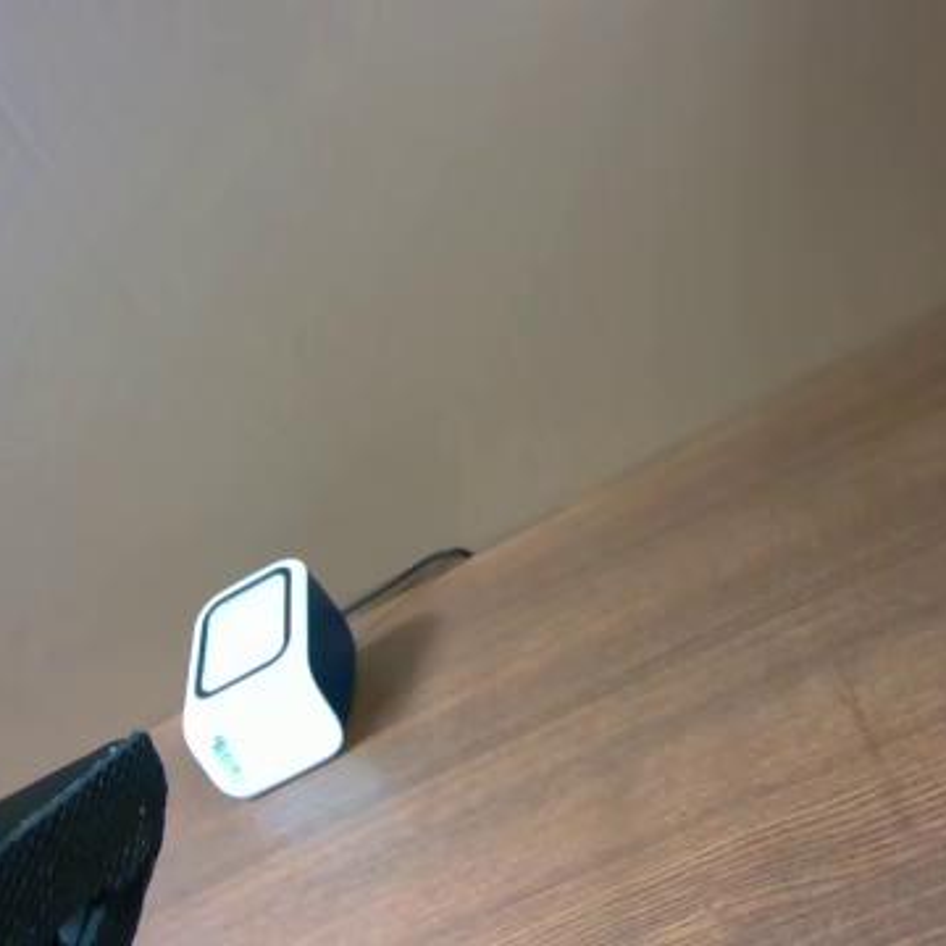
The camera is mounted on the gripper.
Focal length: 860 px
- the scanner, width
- around 113 mm
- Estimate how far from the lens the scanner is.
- around 491 mm
